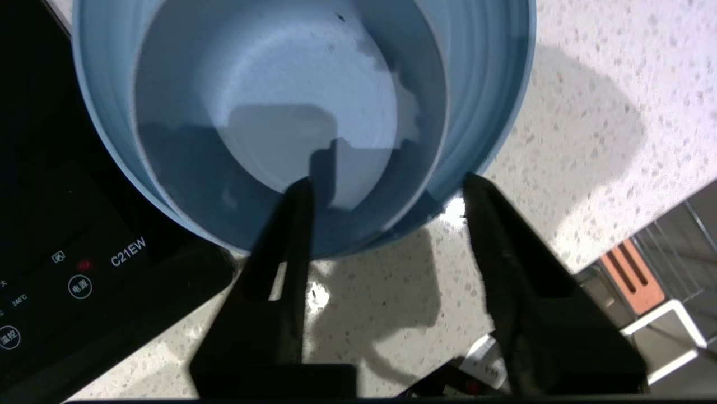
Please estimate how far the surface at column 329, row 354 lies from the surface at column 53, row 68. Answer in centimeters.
About 19 centimeters.

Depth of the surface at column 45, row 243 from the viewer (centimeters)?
The surface at column 45, row 243 sits about 17 centimeters away.

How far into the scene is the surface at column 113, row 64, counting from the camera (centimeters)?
Roughly 16 centimeters from the viewpoint.

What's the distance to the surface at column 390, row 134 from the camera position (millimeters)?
Close to 164 millimeters.

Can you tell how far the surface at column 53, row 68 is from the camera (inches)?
Depth: 7 inches.

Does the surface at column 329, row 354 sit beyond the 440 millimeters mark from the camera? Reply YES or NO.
NO.

